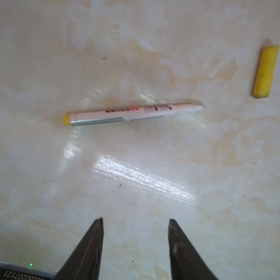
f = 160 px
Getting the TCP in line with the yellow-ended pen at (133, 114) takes 3 millimeters to the left and 41 millimeters up.
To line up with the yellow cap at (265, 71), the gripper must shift right.
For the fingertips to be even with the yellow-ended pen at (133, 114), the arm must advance 74 millimeters.
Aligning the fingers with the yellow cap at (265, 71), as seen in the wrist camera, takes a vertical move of 74 millimeters up.
